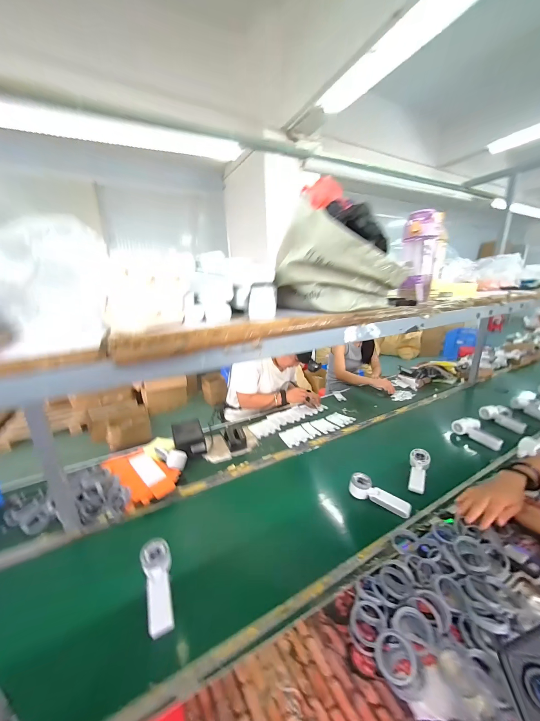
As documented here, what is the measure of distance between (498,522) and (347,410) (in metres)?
0.71

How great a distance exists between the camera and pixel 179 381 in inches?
110.98

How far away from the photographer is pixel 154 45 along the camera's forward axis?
4.756 feet

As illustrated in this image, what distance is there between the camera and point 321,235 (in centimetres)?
38.5

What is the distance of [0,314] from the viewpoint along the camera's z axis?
337 millimetres

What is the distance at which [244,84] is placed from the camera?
1997mm

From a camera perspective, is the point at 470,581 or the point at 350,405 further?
the point at 350,405

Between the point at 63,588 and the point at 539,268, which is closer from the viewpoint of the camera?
the point at 63,588

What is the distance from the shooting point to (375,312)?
1.466 feet

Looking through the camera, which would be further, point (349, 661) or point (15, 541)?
point (15, 541)

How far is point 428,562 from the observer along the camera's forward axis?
567 mm

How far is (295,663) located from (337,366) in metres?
1.32

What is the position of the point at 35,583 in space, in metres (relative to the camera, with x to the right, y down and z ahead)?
(-0.564, 0.537, 0.619)

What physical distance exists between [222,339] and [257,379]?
93.7cm

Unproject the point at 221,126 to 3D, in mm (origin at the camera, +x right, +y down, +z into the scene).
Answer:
(-380, -1831, 2017)

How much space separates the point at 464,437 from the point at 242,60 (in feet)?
9.09

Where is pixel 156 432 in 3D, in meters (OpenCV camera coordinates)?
(-0.950, 0.604, 2.161)

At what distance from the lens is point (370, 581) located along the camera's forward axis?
0.53 m

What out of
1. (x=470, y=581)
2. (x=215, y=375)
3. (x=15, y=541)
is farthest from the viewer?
(x=215, y=375)

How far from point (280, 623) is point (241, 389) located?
35.82 inches

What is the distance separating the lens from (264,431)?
111.0 cm

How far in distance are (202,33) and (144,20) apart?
407mm

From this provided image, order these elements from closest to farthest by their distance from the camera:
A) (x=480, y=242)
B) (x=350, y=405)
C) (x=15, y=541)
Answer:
(x=15, y=541) < (x=350, y=405) < (x=480, y=242)
